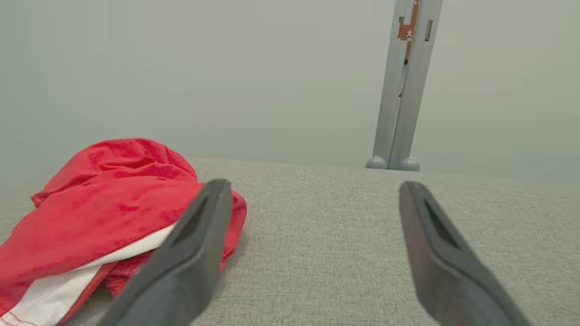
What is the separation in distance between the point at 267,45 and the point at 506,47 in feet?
1.360

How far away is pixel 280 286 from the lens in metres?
0.284

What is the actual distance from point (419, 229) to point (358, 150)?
712mm

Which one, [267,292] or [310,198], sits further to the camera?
[310,198]

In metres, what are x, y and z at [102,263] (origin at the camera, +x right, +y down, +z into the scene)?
(-0.115, 0.062, 0.251)

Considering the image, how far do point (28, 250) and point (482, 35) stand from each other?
0.714m

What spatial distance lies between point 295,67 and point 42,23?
1.409ft

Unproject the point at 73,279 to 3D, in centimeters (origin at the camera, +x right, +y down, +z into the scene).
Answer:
(-13.3, 7.2, 25.2)

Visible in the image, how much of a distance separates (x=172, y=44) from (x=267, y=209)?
17.76 inches

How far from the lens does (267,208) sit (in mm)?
374

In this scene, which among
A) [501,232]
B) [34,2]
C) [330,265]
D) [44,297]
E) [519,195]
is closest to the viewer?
[44,297]

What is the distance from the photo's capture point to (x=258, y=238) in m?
0.330

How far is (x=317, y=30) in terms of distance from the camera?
2.280 ft

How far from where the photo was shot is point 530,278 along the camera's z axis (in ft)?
0.978

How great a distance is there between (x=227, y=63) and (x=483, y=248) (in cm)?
53.3

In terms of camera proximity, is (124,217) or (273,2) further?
(273,2)

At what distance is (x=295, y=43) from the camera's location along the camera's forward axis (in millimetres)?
704

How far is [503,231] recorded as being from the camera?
353mm

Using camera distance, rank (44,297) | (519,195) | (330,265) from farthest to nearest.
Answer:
(519,195) → (330,265) → (44,297)

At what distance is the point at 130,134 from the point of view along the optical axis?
2.550 ft

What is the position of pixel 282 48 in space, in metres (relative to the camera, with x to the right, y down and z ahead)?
(-0.011, -0.197, 0.708)

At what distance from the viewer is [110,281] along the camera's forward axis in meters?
0.262

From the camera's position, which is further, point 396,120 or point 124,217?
point 396,120
